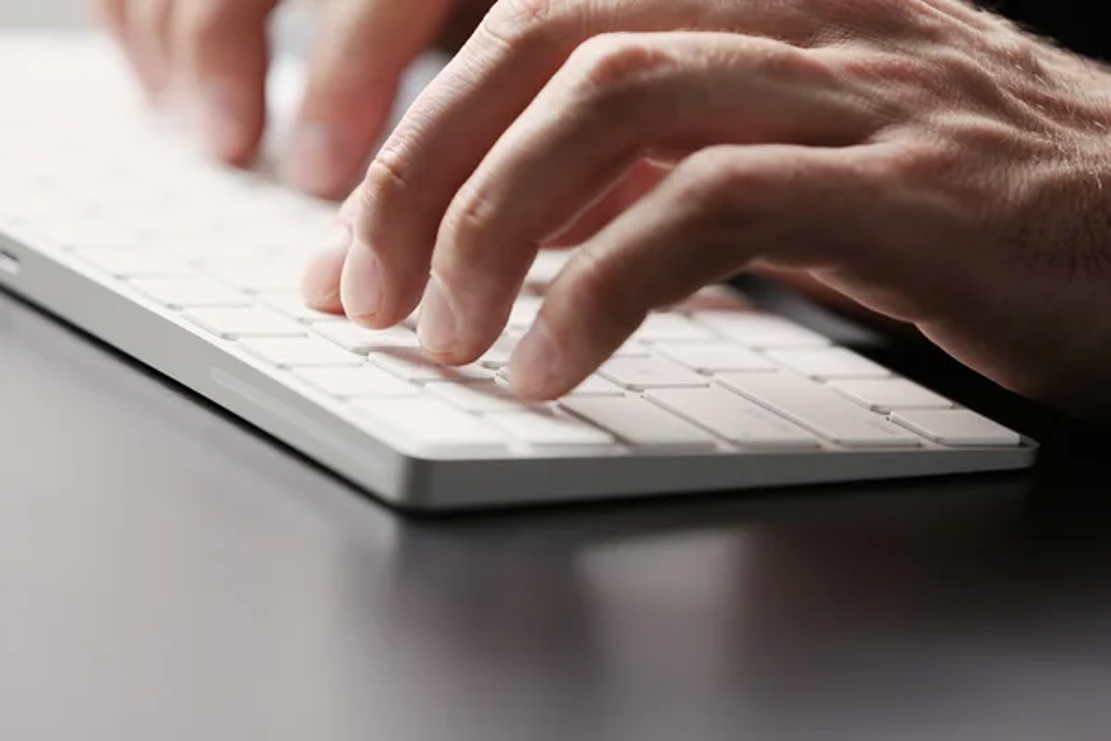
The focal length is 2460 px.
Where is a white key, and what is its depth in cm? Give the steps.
Pixel: (821, 410)
Edge pixels: (717, 376), (919, 445)
Size in the image = √((919 − 717)² + (445 − 376)²) = 213 px
True size ≈ 3.7 cm
Distance from the camera = focal length × true size ÷ size in the image = 2460 × 3.7 ÷ 213 = 42.7 cm
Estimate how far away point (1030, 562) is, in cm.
39.0
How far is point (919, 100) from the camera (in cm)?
43.7
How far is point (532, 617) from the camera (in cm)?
34.6
